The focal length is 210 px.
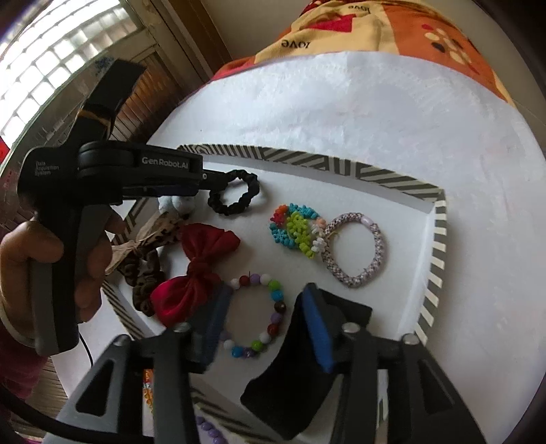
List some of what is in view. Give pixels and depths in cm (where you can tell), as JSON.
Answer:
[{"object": "pink-and-white speckled ring bracelet", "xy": [358, 253]}, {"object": "leopard-print scrunchie", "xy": [143, 270], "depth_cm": 21.0}]

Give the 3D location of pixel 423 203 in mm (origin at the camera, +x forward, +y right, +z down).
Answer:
(144, 141, -26)

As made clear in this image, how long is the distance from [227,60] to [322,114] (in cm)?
62.1

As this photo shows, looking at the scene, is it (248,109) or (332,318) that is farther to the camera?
(248,109)

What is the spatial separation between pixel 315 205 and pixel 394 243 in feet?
0.269

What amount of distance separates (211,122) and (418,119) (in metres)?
0.325

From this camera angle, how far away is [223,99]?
12.49 inches

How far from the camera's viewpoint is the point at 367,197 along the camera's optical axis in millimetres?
178

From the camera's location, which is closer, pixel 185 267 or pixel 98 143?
pixel 98 143

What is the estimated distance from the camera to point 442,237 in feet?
0.355

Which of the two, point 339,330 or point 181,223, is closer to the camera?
point 339,330

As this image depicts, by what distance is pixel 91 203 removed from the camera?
0.083 meters

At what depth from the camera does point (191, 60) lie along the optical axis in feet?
1.614

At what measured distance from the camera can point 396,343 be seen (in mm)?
67

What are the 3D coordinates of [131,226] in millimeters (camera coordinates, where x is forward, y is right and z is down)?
(247, -182, -10)

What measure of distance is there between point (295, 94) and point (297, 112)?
35 millimetres

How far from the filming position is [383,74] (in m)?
0.186

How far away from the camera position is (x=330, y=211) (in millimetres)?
185
